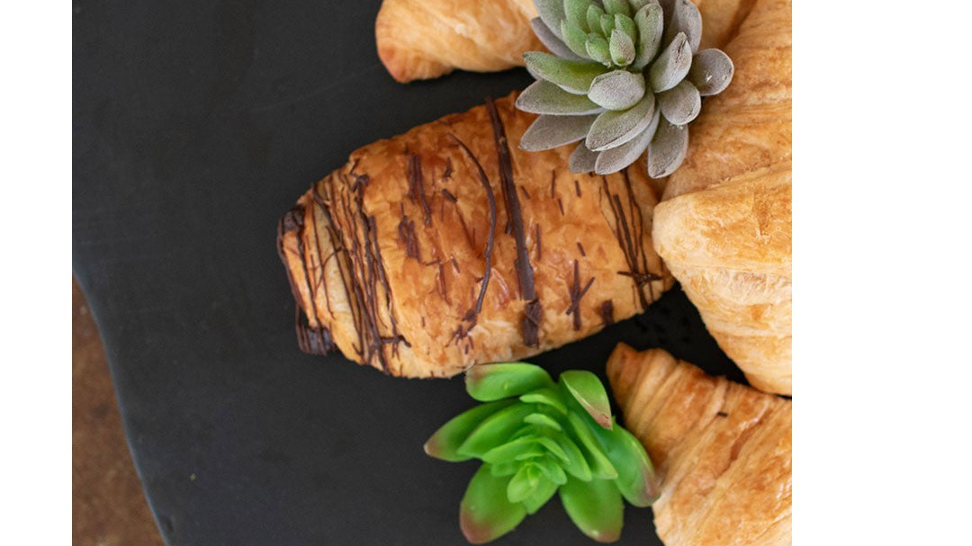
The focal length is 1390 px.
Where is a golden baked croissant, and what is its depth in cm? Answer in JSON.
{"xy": [741, 201], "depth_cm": 37.7}
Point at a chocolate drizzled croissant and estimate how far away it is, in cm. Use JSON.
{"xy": [466, 247], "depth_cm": 40.7}
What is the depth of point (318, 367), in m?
0.456
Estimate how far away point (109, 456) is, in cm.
49.8
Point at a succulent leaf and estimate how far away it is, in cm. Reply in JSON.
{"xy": [458, 433], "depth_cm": 42.4}
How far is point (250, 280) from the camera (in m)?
0.459
